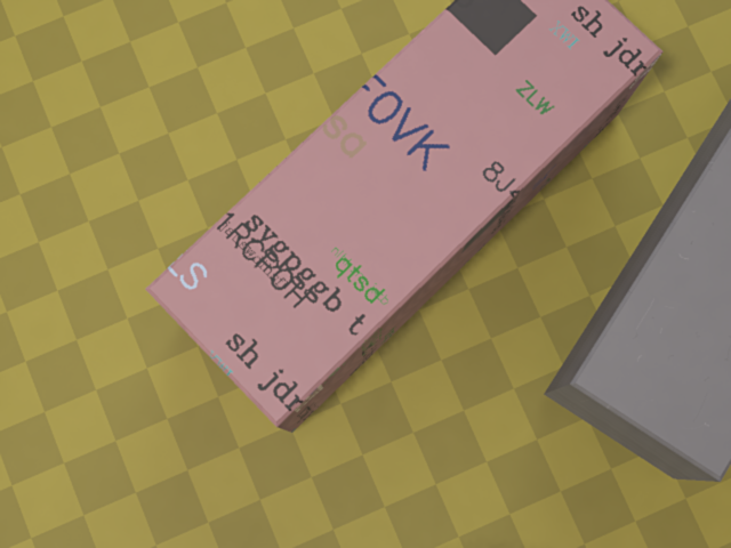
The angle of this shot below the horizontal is 80 deg.
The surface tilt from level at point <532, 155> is 0 deg.
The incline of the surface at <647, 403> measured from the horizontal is 0 deg.
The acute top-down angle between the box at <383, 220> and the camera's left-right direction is 44 deg.
